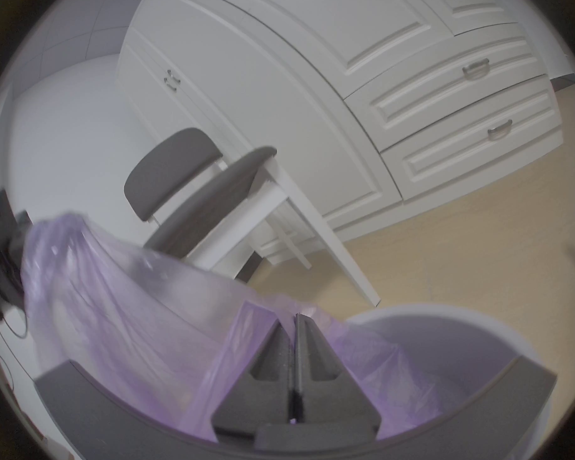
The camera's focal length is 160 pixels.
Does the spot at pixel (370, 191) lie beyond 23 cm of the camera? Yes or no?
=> yes
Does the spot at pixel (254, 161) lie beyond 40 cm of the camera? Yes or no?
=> no
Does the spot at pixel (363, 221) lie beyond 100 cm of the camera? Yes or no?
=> no
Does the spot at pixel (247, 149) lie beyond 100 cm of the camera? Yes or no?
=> no
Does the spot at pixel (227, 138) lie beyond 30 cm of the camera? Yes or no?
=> yes
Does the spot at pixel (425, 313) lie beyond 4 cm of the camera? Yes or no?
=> yes
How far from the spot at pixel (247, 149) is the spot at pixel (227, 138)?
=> 10 cm
